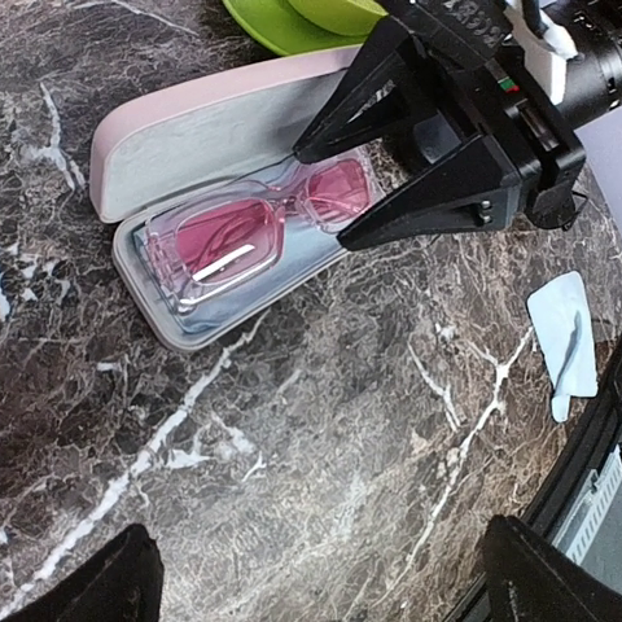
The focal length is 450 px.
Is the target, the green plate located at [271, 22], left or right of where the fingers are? Left
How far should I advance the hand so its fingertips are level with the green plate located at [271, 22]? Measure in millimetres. 266 mm
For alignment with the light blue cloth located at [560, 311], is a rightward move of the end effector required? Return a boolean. True
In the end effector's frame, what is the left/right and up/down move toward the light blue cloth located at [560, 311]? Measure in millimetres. 236 mm to the right and 70 mm down
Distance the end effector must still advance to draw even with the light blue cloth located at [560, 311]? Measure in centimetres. 29 cm
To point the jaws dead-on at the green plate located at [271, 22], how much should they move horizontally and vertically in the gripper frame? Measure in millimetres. 34 mm to the left and 166 mm up
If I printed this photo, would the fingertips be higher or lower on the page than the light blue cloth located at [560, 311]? Lower
